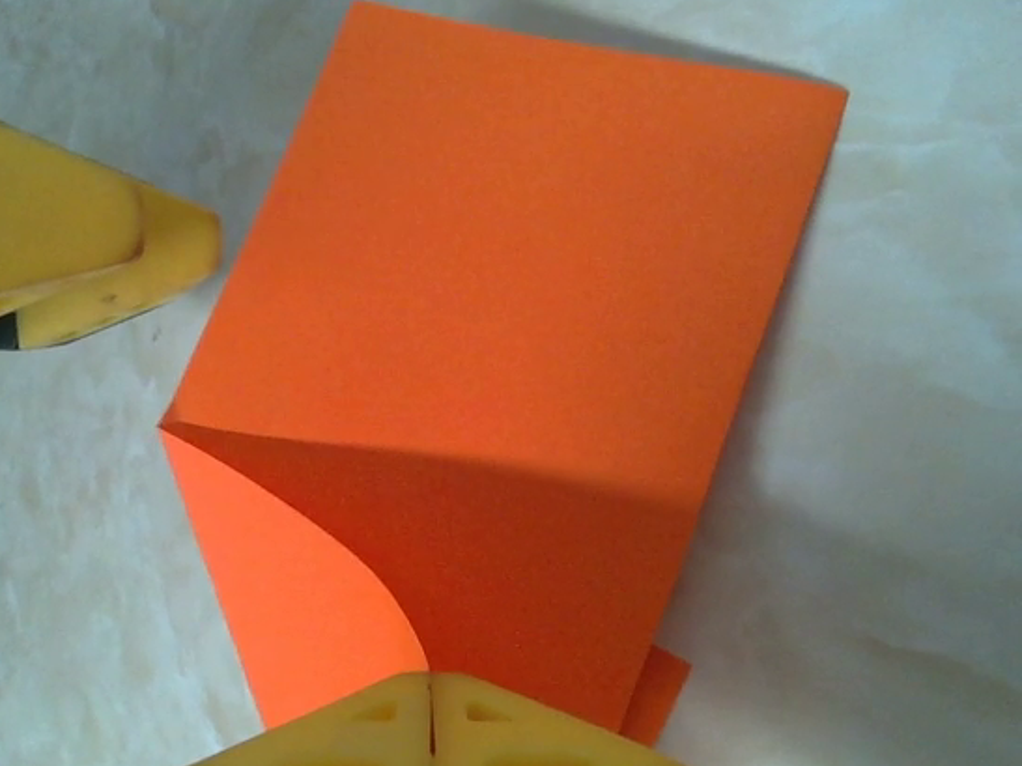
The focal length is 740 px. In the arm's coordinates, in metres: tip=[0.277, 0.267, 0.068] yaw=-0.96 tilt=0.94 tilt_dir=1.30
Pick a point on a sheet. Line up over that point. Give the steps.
Sheet: at (518, 335)
Where the gripper would land: (567, 690)
Gap right in the image: about -0.005 m
Gap up in the image: about 0.061 m
Image right, in the arm's axes = (cos(yaw), sin(yaw)) = (cos(-0.96), sin(-0.96)) = (0.574, -0.819)
Image up, in the arm's axes = (-sin(yaw), cos(yaw)) = (0.819, 0.574)
Move = gap right * image right + gap up * image up = -0.005 * (0.574, -0.819) + 0.061 * (0.819, 0.574) = (0.047, 0.039) m
Target = tip + move = (0.277, 0.267) + (0.047, 0.039) = (0.324, 0.306) m
Length of the move = sqrt(0.047^2 + 0.039^2) = 0.061 m
Lined up before the move (within 0.02 m)? 0.061 >= 0.02, so no
